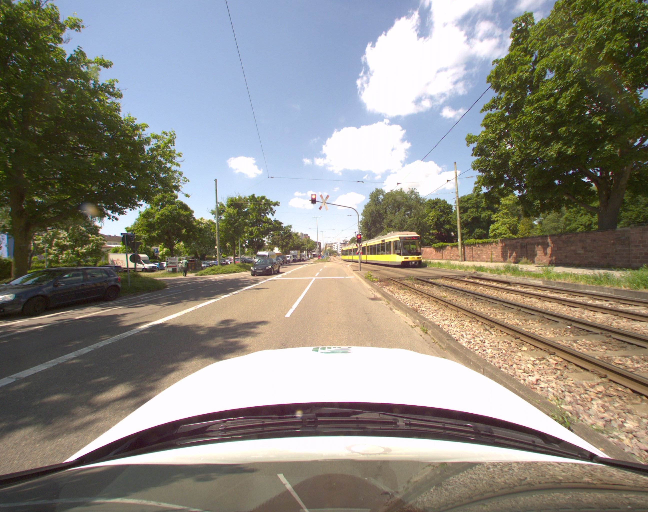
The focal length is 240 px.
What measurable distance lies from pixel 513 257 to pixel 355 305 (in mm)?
18525

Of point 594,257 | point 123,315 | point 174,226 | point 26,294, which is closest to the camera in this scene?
point 123,315

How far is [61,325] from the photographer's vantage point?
20.5 ft

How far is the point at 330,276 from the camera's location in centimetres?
1755

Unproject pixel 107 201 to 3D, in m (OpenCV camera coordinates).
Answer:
(-11.45, -2.69, 12.55)

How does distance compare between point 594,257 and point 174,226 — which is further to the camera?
point 174,226

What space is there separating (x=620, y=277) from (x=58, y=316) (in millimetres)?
17251

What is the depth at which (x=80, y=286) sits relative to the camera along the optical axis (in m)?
9.19

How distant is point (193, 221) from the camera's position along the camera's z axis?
29371mm

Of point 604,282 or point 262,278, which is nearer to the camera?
point 604,282

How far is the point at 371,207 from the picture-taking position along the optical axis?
6030 centimetres

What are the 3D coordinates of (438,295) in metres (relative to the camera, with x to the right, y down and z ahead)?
(3.88, 1.44, 8.54)

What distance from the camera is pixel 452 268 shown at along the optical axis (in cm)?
1736

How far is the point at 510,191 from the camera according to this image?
634 inches

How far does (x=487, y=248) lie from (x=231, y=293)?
2285 centimetres

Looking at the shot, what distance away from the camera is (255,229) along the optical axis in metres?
36.8

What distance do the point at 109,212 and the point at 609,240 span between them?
974 inches

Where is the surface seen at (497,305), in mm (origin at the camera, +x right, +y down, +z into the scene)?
(4693, 1389, 6742)

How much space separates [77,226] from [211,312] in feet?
57.9

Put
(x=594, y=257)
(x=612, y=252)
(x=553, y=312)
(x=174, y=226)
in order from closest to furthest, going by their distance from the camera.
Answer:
(x=553, y=312)
(x=612, y=252)
(x=594, y=257)
(x=174, y=226)

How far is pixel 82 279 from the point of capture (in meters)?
9.55

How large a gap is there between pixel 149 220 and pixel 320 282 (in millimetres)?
26384

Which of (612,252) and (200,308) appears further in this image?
(612,252)
